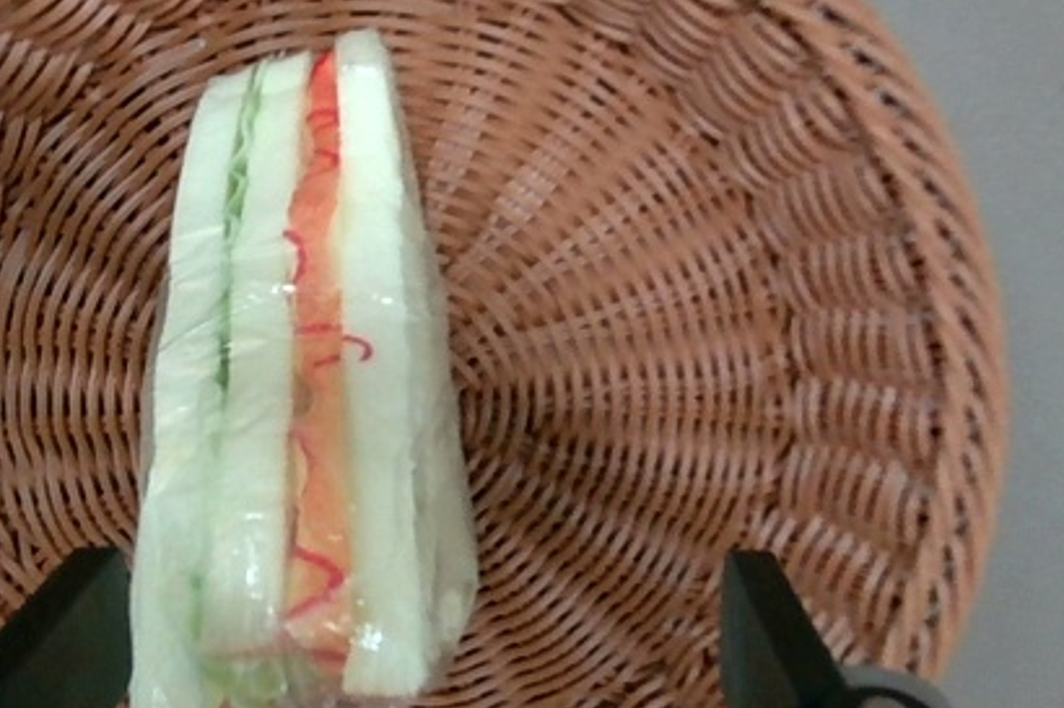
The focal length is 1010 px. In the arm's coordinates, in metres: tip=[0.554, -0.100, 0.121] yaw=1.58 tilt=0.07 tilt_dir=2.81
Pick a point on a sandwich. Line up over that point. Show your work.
Sandwich: at (299, 439)
Where the gripper would land: (436, 542)
Error right in the picture ~ -0.024 m
Error up in the picture ~ 0.017 m
Picture right, in the arm's axes = (cos(yaw), sin(yaw)) = (cos(1.58), sin(1.58)) = (-0.009, 1.000)
Picture up, in the arm's axes = (-sin(yaw), cos(yaw)) = (-1.000, -0.009)
Move = error right * picture right + error up * picture up = -0.024 * (-0.009, 1.000) + 0.017 * (-1.000, -0.009) = (-0.017, -0.024) m
Target = tip + move = (0.554, -0.100) + (-0.017, -0.024) = (0.537, -0.124) m
Length of the move = sqrt((-0.017)**2 + (-0.024)**2) = 0.029 m
Already lined up (within 0.02 m)? 0.029 >= 0.02, so no
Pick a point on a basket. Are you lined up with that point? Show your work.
Basket: at (709, 234)
Where the gripper would land: (436, 542)
Error right in the picture ~ 0.068 m
Error up in the picture ~ 0.043 m
Picture right, in the arm's axes = (cos(yaw), sin(yaw)) = (cos(1.58), sin(1.58)) = (-0.009, 1.000)
Picture up, in the arm's axes = (-sin(yaw), cos(yaw)) = (-1.000, -0.009)
Move = error right * picture right + error up * picture up = 0.068 * (-0.009, 1.000) + 0.043 * (-1.000, -0.009) = (-0.044, 0.068) m
Target = tip + move = (0.554, -0.100) + (-0.044, 0.068) = (0.510, -0.032) m
Length of the move = sqrt((-0.044)**2 + 0.068**2) = 0.081 m
Lined up (within 0.02 m)? 0.081 >= 0.02, so no
